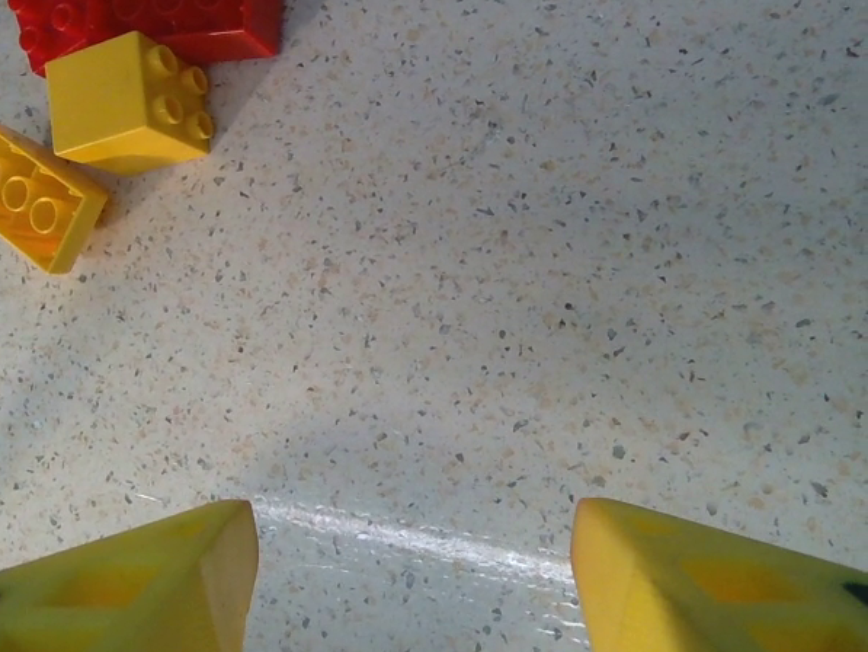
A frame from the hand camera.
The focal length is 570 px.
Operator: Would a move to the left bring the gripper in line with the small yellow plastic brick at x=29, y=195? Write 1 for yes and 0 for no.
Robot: 1
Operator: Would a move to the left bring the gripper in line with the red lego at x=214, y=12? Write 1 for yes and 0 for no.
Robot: 1
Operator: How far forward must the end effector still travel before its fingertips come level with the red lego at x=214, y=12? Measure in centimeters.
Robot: 13.5
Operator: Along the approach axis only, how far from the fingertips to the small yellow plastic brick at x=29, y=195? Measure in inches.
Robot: 5.2
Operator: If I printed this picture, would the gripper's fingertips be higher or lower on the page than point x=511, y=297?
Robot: lower
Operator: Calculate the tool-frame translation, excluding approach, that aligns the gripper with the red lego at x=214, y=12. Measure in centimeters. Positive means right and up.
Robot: [-6.3, 8.0]
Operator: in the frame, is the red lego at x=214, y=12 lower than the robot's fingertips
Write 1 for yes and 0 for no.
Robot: 0
